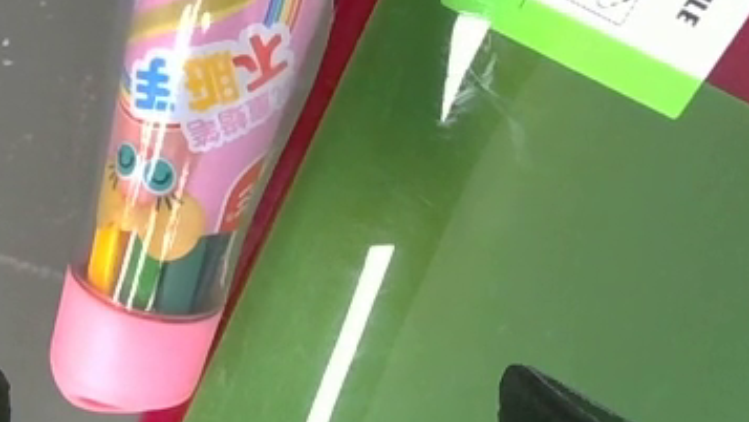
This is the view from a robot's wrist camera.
Prompt: How much do the fingers need to go left or right to get in line with the green notebook located at 726,280? Tell me briefly.
Response: From here, 132 millimetres to the right.

Prompt: Advance the TCP 40 millimetres along its approach direction: would it remain short of the green notebook located at 726,280?
Response: Yes

